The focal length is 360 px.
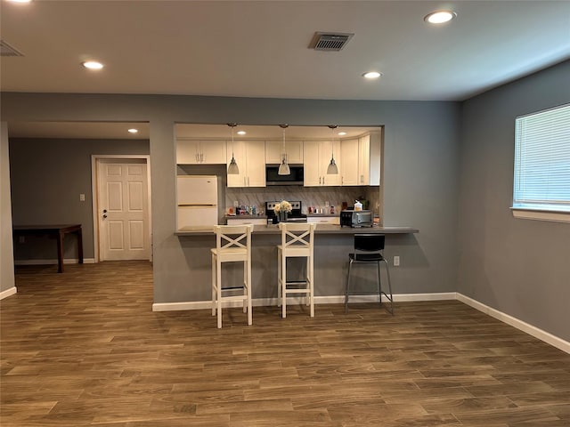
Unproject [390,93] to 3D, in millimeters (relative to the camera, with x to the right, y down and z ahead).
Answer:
(1159, -1315, 3969)

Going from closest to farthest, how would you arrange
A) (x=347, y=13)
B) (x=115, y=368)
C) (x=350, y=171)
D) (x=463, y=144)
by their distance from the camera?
(x=347, y=13), (x=115, y=368), (x=463, y=144), (x=350, y=171)

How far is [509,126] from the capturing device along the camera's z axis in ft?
11.8

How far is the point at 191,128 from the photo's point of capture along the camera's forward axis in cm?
574

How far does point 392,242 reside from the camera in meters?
4.39

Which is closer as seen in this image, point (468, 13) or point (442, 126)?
point (468, 13)

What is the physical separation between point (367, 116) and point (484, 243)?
1939 millimetres

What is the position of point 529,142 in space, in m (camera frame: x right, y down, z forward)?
(2.30, -0.67, 3.40)

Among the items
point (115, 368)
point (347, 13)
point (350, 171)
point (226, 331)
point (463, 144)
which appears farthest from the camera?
point (350, 171)

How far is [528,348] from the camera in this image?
309cm

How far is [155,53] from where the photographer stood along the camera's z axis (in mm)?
2732

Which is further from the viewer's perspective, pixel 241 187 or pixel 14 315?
pixel 241 187

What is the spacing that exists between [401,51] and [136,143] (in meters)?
5.69

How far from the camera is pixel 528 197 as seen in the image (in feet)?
11.2

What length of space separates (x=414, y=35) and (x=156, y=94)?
9.00 ft

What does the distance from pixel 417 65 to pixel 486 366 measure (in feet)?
8.12

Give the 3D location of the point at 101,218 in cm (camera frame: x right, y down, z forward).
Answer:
(-362, 10, 711)

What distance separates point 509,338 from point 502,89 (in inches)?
96.2

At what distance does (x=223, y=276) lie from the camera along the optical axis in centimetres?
425

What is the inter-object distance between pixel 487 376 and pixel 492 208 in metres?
1.90

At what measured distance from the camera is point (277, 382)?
2553mm

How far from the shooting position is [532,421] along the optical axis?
2117 mm

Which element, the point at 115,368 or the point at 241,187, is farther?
the point at 241,187
